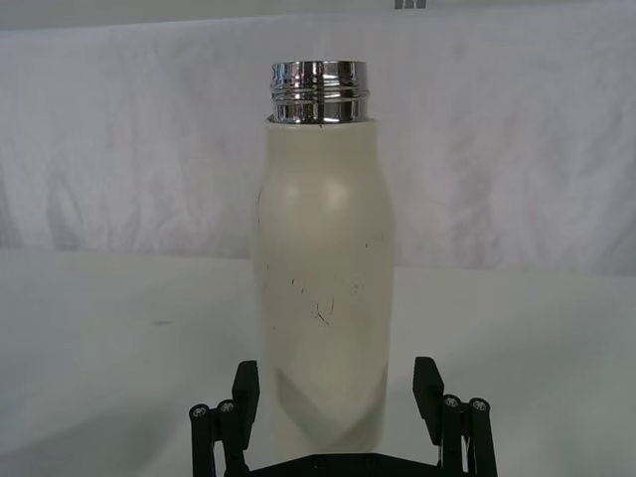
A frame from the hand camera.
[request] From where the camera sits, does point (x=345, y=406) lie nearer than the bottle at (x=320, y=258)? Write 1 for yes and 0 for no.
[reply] 0
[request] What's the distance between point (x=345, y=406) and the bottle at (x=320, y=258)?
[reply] 0.071 m
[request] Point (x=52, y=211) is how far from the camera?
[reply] 0.625 m
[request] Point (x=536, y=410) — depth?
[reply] 0.276 m
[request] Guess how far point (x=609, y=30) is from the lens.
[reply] 0.438 m
